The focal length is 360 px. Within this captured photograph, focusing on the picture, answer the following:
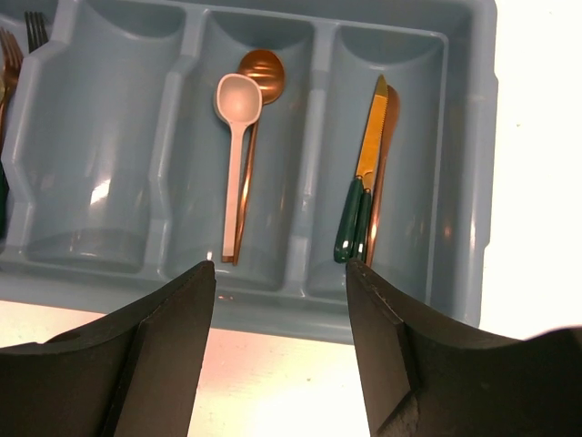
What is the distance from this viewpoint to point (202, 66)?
0.33 m

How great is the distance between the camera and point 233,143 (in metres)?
0.34

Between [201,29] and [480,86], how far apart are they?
0.24 m

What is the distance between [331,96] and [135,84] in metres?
0.20

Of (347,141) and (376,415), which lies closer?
(376,415)

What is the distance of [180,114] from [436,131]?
0.729 feet

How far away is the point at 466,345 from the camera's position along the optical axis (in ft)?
0.20

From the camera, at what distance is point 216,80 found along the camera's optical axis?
1.132 ft

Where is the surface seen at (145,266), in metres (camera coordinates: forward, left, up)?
(0.296, 0.121, -0.037)

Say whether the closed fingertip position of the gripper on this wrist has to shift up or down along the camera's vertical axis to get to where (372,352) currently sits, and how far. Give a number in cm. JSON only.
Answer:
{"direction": "down", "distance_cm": 1.8}

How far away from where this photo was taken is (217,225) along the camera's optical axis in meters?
0.34

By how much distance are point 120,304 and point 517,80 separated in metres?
0.44

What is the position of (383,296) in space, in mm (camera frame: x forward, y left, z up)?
(99, -25, -21)

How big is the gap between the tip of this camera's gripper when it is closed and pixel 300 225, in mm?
148

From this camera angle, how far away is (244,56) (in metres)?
0.36

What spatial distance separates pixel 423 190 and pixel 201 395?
28.1 centimetres

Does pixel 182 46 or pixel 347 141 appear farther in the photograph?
pixel 347 141

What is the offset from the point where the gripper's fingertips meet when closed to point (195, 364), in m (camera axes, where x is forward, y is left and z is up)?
(-0.031, 0.027, -0.028)

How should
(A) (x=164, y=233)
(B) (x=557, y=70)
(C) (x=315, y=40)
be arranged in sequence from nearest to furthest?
(A) (x=164, y=233), (C) (x=315, y=40), (B) (x=557, y=70)

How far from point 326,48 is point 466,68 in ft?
0.39

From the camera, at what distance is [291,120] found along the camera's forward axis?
0.35 metres

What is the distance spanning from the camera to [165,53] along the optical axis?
362 mm

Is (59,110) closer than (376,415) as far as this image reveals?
No

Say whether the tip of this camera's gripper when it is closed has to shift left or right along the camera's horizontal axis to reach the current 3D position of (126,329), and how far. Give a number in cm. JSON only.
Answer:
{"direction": "left", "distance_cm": 3.2}

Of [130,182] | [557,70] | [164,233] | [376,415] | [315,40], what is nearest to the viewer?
[376,415]

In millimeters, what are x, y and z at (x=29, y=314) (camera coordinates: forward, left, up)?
(344, 255, -90)

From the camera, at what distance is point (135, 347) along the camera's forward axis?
7.5cm
